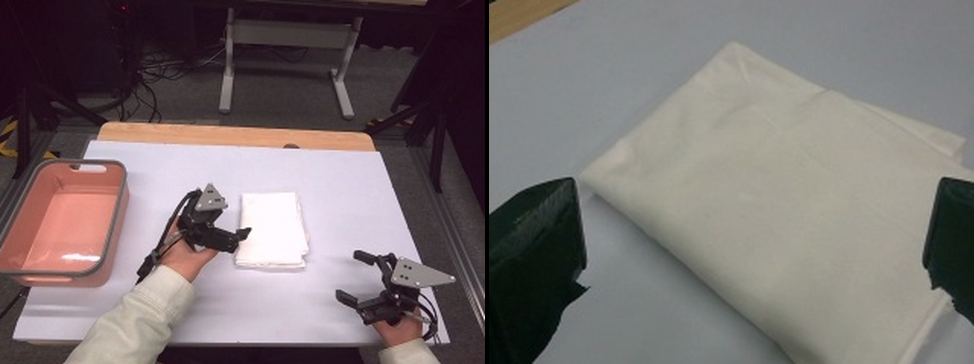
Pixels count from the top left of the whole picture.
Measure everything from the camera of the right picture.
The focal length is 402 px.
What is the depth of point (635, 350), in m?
0.179
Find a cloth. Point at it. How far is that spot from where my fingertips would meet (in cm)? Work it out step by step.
Where the fingertips would meet: pixel (744, 195), depth ≈ 10.8 cm
Cloth: pixel (779, 233), depth ≈ 18.8 cm
Forward = object depth - fingertip depth = 18.8 - 10.8 = 8.0 cm
Right of the fingertips ≈ 2.0 cm
Down from the fingertips ≈ 1.4 cm
Straight-line distance = √(forward² + right² + down²) = √(8.0² + 2.0² + 1.4²) = 8.4 cm
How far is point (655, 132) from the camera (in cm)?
22.4
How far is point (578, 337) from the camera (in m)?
0.181
